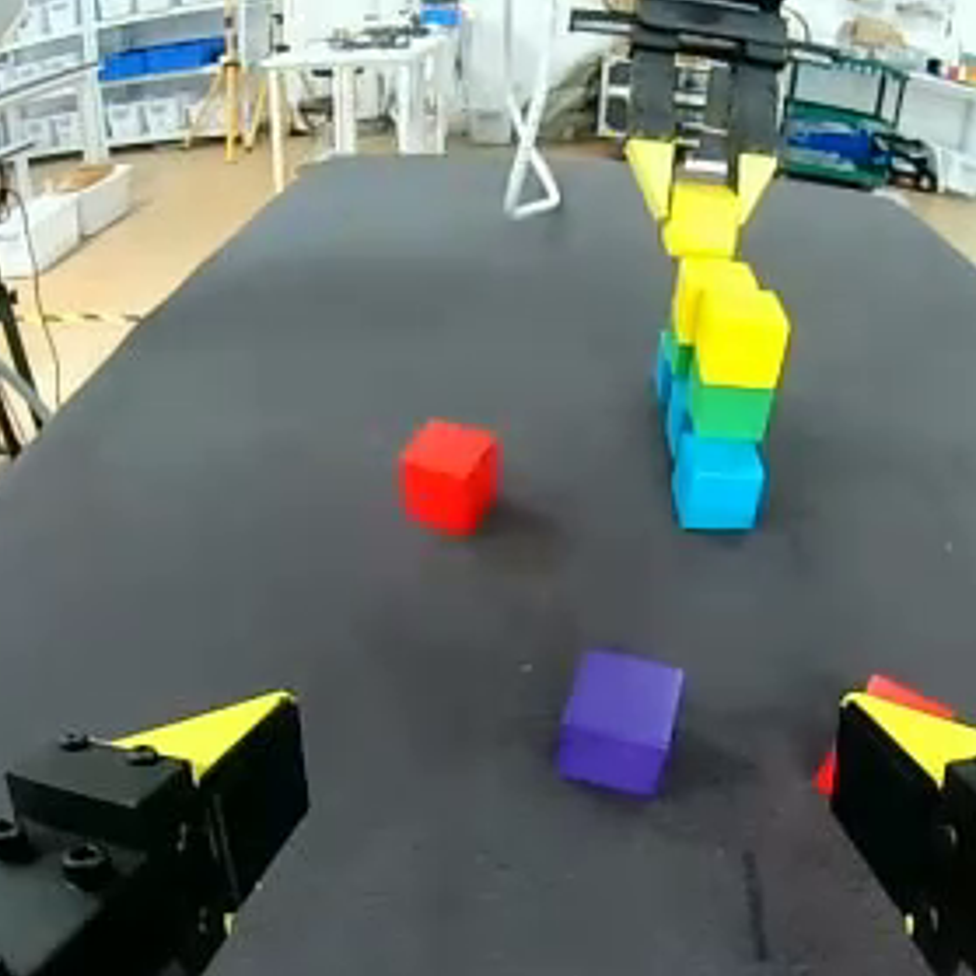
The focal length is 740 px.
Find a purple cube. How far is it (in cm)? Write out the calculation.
Location: (617, 732)
Endpoints: (568, 710), (670, 735)
Span in the image = √((670 − 568)² + (735 − 710)²) = 105 px
Actual span ≈ 2.8 cm
Distance = focal length × actual span / span in the image = 740 × 2.8 / 105 = 19.7 cm
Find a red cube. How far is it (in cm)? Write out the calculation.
Location: (446, 463)
Endpoints: (437, 527), (458, 424)
Span in the image = √((458 − 437)² + (527 − 424)²) = 105 px
Actual span ≈ 4.2 cm
Distance = focal length × actual span / span in the image = 740 × 4.2 / 105 = 29.6 cm
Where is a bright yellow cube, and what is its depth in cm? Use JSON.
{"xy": [701, 229], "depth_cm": 32.3}
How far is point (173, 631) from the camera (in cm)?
23.2
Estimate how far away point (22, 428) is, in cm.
143.9
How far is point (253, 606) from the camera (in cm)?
24.6
